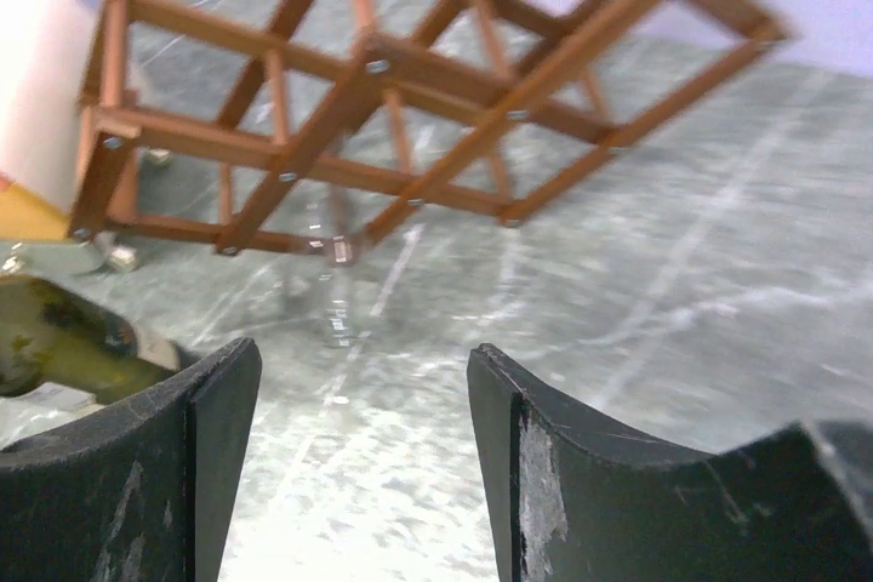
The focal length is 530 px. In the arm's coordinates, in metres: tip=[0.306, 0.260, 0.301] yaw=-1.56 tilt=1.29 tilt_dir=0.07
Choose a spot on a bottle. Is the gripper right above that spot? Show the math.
Bottle: at (29, 336)
Where the gripper would land: (452, 459)
Gap right in the image ≈ -0.220 m
Gap up in the image ≈ 0.051 m
Image right, in the arm's axes = (cos(yaw), sin(yaw)) = (cos(-1.56), sin(-1.56)) = (0.011, -1.000)
Image up, in the arm's axes = (-sin(yaw), cos(yaw)) = (1.000, 0.011)
Move = gap right * image right + gap up * image up = -0.220 * (0.011, -1.000) + 0.051 * (1.000, 0.011) = (0.049, 0.221) m
New position = tip + move = (0.306, 0.260) + (0.049, 0.221) = (0.355, 0.481) m
Length of the move = sqrt(0.049^2 + 0.221^2) = 0.226 m
Lined up (within 0.02 m)? 0.226 >= 0.02, so no
